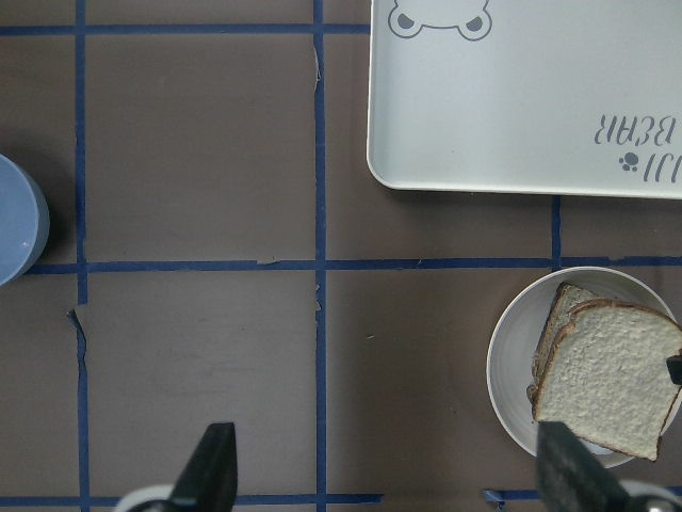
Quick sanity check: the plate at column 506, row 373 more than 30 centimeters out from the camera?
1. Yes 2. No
1
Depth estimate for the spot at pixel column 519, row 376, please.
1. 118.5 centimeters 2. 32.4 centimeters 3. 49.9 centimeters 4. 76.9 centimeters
3
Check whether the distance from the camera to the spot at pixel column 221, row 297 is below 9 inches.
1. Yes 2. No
2
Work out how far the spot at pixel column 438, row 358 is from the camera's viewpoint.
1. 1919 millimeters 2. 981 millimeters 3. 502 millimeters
3
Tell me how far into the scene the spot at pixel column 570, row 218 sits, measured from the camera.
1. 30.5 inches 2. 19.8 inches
2
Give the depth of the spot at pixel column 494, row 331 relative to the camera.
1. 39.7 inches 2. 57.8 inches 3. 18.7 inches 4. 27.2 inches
3
